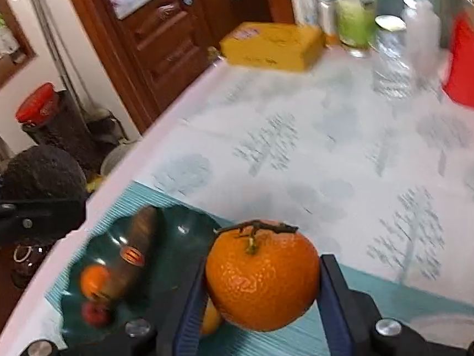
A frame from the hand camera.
Does the small orange fruit at pixel (94, 281) lie within pixel columns 0 to width / 2?
yes
If this image were projected onto a see-through screen, is the brown long fruit at pixel (137, 254) on the right or left for viewers on the projector's side?
left
If a laser dot intended for the mandarin at pixel (262, 274) fell on the small orange fruit at pixel (94, 281), would the dot be off to the right or left of where it should be?
left
In 'from the camera, the mandarin at pixel (262, 274) is on the ___ of the brown long fruit at pixel (137, 254)', which option is correct, left or right?
right
Judging sizes from this photo as if everything were the same distance away, would you underestimate or overestimate the size of the mandarin at pixel (262, 274) relative to the brown long fruit at pixel (137, 254)?
overestimate
